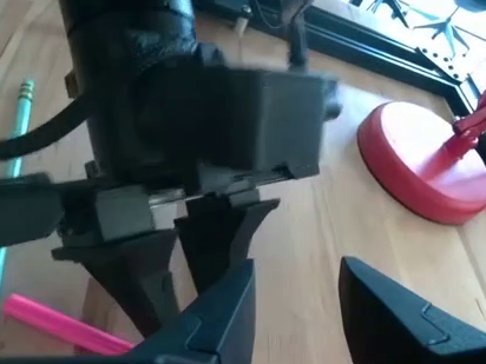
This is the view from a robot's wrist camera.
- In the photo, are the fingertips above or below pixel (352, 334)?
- above
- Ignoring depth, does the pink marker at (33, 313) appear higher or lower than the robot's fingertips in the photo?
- lower
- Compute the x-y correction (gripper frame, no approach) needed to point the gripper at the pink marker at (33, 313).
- 11.9 cm to the left, 5.5 cm down
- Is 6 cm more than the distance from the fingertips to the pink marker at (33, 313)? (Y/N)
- N
